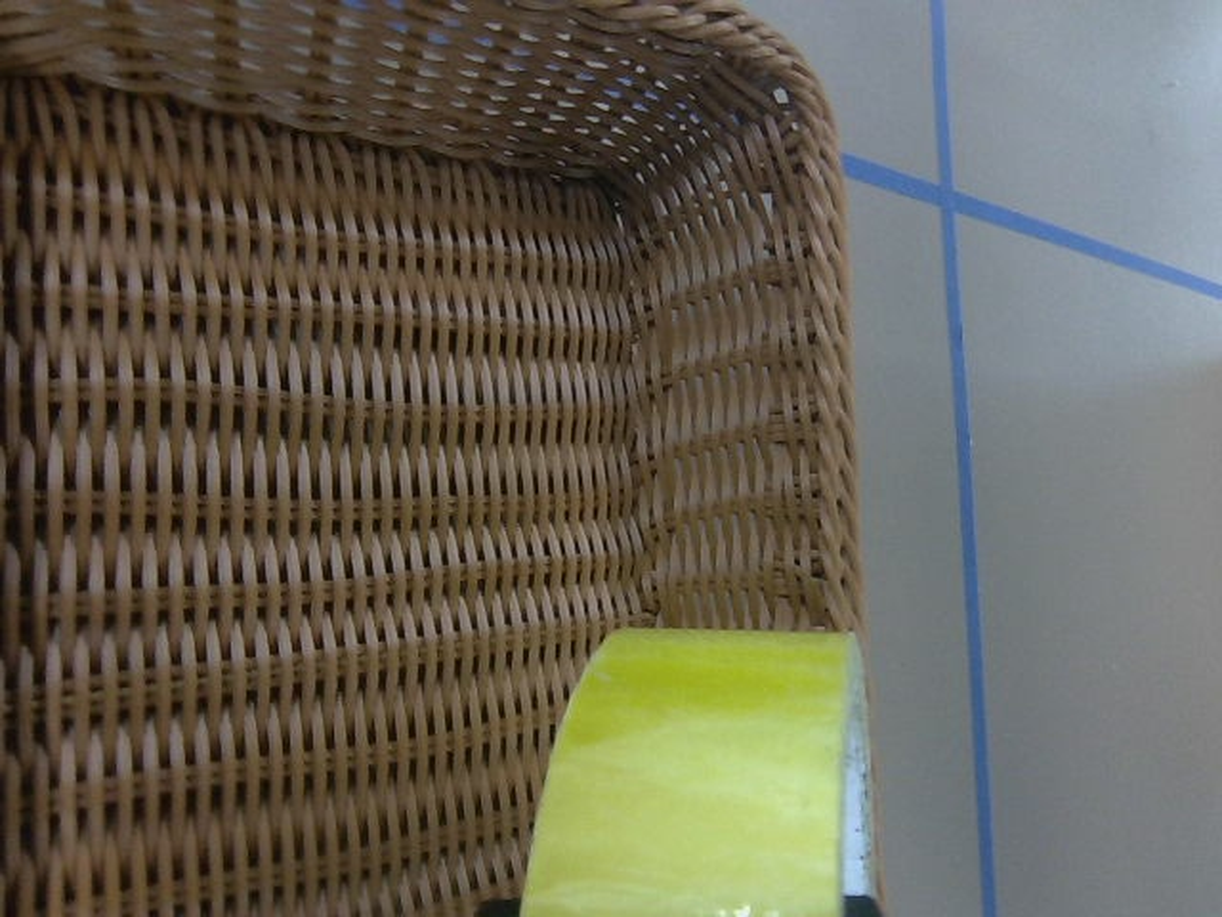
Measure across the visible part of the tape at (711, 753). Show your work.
Real size ≈ 4.5 cm
Edge pixels: (548, 773), (867, 773)
Size in the image = 867 − 548 = 319 px
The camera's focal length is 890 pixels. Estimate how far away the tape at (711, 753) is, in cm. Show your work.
Distance from the camera = focal length × real size / size in the image = 890 × 4.5 / 319 = 12.6 cm
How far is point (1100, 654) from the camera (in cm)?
46.3
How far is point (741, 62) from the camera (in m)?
0.24
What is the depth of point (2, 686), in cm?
18.4
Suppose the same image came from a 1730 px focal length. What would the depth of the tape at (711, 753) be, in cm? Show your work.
Distance from the camera = focal length × real size / size in the image = 1730 × 4.5 / 319 = 24.4 cm
